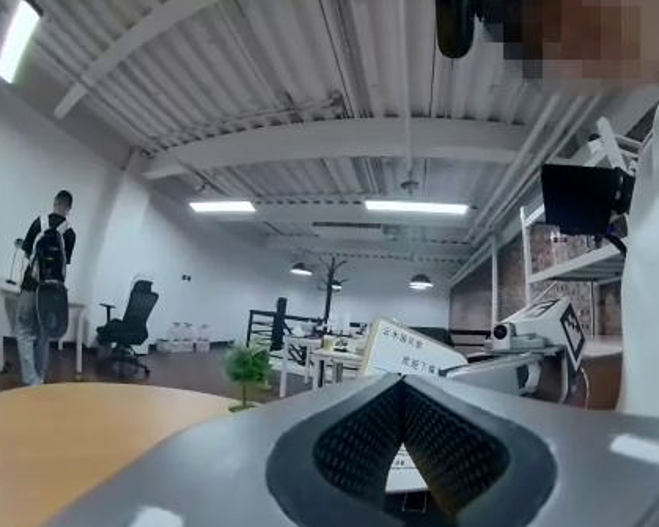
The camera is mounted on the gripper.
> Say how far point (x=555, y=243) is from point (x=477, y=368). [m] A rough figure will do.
1.7 m
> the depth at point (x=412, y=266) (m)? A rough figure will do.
4.7 m
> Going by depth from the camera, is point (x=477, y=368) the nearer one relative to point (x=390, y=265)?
yes
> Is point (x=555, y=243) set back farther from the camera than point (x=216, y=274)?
no
